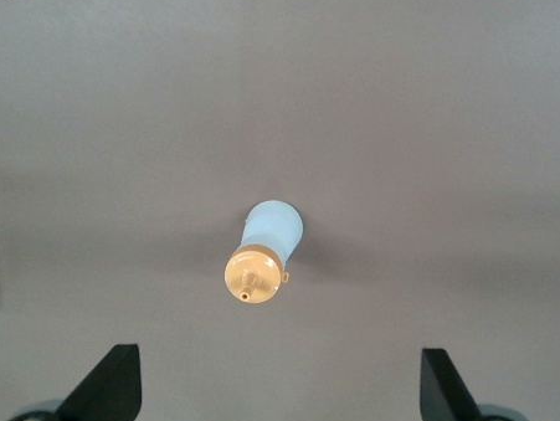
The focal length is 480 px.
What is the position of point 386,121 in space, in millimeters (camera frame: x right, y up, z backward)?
(125, 105, -551)

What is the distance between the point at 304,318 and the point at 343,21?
0.371 m

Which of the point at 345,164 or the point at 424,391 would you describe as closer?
the point at 424,391

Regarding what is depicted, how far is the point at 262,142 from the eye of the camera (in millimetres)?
577

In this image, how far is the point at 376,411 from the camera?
661 mm

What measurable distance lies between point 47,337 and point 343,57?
0.544m

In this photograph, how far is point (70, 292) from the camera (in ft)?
2.189

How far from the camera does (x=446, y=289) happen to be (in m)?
0.600

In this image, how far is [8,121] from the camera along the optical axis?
0.611m

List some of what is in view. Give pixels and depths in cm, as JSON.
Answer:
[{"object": "sauce bottle", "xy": [265, 252], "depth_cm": 45.3}]

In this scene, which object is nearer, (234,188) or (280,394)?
(234,188)

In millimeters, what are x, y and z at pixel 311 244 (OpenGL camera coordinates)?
(40, -41, -605)

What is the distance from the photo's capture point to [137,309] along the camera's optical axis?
0.662 meters

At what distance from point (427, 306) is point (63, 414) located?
0.548 meters

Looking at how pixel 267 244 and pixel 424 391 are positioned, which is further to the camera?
pixel 267 244

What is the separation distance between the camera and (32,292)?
674 mm

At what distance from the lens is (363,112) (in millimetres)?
551

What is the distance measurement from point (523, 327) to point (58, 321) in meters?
0.616
